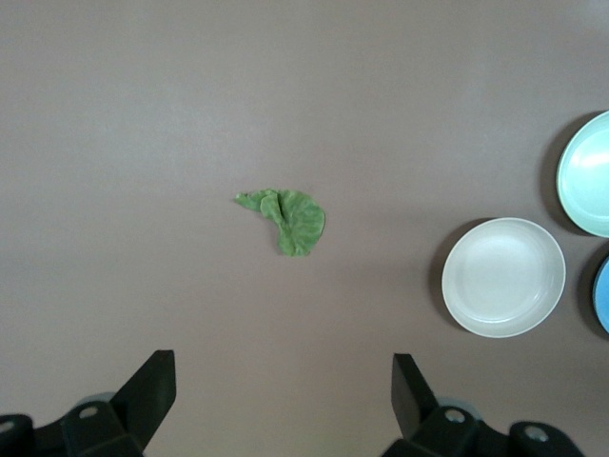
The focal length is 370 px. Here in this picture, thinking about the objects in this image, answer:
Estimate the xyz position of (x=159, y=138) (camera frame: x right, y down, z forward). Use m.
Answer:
(-0.232, -0.147, 0.575)

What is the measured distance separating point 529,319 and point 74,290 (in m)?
0.759

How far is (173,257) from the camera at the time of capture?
1.986 ft

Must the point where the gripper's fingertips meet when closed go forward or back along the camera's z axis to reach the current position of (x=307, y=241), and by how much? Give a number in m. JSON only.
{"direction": "forward", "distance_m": 0.432}

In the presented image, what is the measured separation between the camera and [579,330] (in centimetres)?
62.2

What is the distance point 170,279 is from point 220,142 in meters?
0.239

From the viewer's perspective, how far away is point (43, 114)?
569 millimetres

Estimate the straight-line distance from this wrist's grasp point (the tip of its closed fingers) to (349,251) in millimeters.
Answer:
447

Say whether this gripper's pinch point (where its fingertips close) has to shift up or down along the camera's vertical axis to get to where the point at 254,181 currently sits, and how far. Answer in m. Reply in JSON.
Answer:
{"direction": "up", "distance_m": 0.144}

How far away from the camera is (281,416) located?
650mm

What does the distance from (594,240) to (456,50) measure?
38.0 cm

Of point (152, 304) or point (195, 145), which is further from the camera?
point (152, 304)

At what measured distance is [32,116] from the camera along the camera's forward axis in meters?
0.570

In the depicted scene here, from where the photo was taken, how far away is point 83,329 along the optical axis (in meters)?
0.625

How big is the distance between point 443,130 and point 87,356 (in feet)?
2.310

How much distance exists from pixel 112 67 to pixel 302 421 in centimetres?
66.1

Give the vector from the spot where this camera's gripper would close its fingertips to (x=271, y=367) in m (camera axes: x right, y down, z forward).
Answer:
(-0.052, 0.171, 0.471)

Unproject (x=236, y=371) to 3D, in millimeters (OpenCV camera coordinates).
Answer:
(-123, 241, 637)

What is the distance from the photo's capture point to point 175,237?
23.63 inches

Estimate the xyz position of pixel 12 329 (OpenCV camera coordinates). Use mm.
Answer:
(-503, 166, 625)

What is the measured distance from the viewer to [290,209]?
0.584 metres

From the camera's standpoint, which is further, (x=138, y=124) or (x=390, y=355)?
(x=390, y=355)

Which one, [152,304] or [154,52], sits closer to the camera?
[154,52]

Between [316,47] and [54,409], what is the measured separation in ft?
2.488

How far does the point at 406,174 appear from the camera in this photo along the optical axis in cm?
58.4
